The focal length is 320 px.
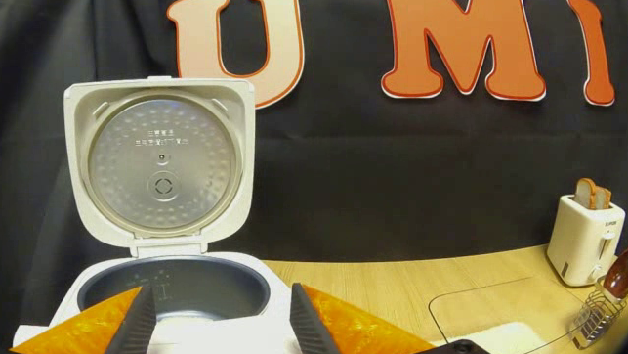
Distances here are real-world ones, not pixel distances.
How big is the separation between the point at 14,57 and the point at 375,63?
82.3 centimetres

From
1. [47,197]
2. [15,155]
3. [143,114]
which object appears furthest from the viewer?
[47,197]

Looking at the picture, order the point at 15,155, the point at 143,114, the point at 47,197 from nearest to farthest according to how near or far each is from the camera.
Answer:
the point at 143,114 → the point at 15,155 → the point at 47,197

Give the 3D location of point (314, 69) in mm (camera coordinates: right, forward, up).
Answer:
(11, 570, 230)

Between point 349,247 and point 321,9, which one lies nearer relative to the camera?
point 321,9

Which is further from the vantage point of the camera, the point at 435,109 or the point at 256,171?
the point at 256,171

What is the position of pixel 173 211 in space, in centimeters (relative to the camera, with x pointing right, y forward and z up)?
(-18.9, 39.2, -5.6)

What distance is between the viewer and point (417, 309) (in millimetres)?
499

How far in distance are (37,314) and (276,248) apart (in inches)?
24.90

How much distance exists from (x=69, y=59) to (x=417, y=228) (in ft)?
3.306

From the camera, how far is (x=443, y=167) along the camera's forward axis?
1.955 ft

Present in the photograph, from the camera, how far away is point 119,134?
0.325 metres

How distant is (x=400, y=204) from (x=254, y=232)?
0.338 metres

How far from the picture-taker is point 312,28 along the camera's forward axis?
0.547 m

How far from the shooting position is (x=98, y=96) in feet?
0.961

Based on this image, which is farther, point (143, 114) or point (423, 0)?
point (423, 0)

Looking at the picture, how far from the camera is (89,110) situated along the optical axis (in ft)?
0.967

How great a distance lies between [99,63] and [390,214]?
34.97 inches

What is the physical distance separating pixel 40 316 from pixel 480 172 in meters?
1.058

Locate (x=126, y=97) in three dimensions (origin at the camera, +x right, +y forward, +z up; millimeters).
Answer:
(-220, 313, 110)

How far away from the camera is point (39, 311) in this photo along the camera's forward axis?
46.5 cm

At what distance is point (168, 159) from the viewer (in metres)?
0.366

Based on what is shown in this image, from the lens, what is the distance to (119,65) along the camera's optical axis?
689 millimetres
